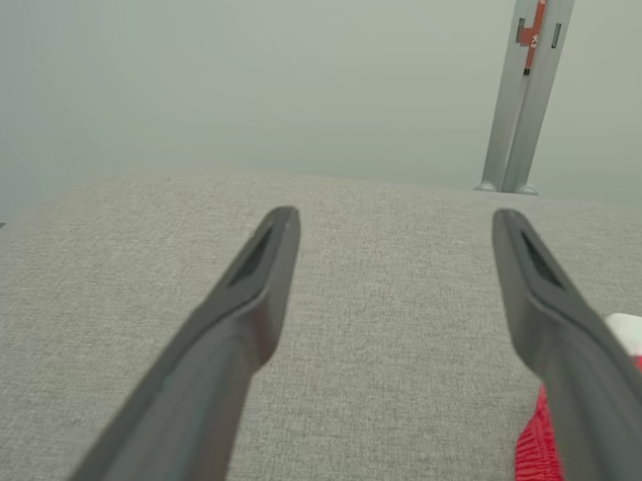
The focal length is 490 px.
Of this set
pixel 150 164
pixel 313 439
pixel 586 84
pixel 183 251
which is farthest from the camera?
pixel 150 164

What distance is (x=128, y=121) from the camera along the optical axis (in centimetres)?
79.5

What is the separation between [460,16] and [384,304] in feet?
1.665

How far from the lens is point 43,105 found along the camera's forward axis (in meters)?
0.801

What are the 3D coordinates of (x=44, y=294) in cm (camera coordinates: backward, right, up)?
(-33.1, -17.6, -3.4)

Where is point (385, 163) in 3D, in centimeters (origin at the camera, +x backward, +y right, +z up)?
(-77.1, 10.5, 12.6)

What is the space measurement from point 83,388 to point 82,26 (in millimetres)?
644

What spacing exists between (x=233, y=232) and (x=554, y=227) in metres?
0.269

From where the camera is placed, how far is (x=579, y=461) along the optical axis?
0.064m

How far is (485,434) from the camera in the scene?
233 millimetres

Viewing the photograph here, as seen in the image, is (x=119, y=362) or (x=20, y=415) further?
(x=119, y=362)

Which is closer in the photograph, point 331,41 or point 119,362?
point 119,362

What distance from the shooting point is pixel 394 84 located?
2.296 ft

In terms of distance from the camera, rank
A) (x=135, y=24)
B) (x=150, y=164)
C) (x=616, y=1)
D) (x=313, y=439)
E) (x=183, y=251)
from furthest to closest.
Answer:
(x=150, y=164) → (x=135, y=24) → (x=616, y=1) → (x=183, y=251) → (x=313, y=439)

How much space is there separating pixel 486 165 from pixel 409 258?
468mm

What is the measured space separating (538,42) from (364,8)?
25.5cm

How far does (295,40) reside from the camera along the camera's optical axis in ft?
2.257

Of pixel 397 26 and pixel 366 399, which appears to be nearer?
pixel 366 399

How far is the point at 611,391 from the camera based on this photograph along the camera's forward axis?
2.49 inches

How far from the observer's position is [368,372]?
0.265m

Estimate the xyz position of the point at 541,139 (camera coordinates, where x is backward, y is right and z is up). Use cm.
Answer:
(-71.3, 34.6, 15.8)

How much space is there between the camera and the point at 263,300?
0.083 m

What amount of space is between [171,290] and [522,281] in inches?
10.96
